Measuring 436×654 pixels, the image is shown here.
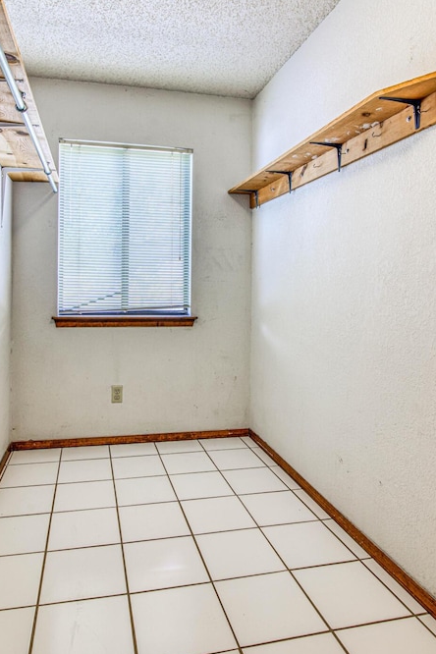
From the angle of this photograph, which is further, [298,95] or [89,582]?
[298,95]

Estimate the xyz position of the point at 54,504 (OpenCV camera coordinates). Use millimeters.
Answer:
(-857, 909, 2310)

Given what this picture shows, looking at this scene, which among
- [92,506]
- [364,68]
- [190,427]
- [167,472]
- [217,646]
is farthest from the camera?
[190,427]

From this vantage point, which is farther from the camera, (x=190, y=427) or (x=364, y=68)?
(x=190, y=427)

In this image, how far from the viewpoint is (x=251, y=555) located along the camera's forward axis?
1.99 meters

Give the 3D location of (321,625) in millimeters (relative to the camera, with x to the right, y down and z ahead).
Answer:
(344, 1002, 1630)

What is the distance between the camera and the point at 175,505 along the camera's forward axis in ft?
7.72

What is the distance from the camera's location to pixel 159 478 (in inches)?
104

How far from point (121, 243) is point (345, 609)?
2.44 metres

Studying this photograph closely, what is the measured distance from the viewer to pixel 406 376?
1.79 meters

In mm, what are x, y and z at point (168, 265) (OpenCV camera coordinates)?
(-381, -474, 3231)

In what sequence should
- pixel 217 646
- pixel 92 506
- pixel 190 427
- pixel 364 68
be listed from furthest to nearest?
pixel 190 427 → pixel 92 506 → pixel 364 68 → pixel 217 646

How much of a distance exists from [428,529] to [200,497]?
1.14 metres

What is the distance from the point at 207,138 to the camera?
127 inches

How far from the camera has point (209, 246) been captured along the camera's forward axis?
3.30 meters

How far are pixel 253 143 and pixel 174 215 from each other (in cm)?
85

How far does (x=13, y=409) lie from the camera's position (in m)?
2.99

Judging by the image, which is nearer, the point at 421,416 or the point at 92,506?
the point at 421,416

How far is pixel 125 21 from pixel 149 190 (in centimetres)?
113

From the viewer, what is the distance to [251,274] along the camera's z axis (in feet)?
11.1

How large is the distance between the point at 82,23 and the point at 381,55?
1.60 meters

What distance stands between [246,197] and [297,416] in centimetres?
169

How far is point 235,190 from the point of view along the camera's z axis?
322 centimetres
